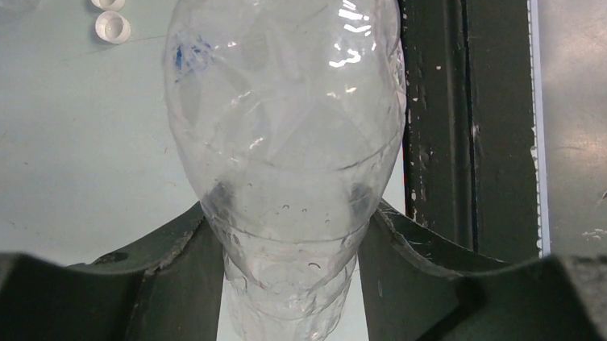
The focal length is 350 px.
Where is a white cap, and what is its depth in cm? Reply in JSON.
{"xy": [112, 26], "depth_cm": 36.0}
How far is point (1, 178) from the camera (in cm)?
37.3
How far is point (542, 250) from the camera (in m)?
0.330
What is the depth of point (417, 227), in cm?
9.5
